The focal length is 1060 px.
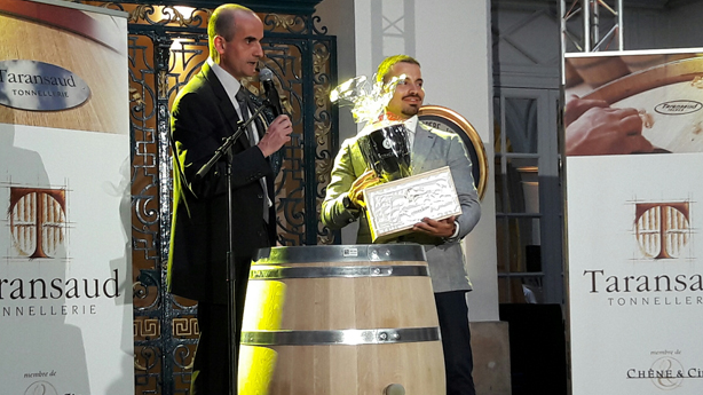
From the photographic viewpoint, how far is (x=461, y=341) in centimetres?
347

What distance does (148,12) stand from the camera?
5.23m

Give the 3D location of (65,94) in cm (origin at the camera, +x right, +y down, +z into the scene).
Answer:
(-114, -41, 428)

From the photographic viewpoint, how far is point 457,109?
5.50 m

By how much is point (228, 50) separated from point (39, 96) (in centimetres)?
127

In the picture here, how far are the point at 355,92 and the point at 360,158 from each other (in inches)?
8.9

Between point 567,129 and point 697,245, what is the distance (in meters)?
0.85

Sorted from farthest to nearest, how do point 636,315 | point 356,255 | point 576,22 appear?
point 576,22, point 636,315, point 356,255

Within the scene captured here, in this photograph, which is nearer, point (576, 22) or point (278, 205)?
point (278, 205)

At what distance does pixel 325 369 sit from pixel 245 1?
3.16 m

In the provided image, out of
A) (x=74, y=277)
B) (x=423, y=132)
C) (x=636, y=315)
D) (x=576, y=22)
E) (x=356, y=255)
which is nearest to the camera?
(x=356, y=255)

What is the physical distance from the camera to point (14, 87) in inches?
163

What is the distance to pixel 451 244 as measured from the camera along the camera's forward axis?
3496 millimetres

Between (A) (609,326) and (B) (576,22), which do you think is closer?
(A) (609,326)

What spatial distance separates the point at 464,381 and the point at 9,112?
2.04 meters

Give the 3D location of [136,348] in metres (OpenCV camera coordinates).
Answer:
(-1.04, 0.73, 5.15)

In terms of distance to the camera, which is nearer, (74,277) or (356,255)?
(356,255)

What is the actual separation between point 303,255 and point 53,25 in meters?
2.06

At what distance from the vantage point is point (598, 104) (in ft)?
17.3

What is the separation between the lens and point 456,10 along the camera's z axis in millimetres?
5593

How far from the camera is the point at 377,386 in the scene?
2.61 metres

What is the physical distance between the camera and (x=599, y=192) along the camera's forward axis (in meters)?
5.24

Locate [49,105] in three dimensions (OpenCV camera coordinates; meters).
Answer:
(-1.19, -0.36, 4.22)
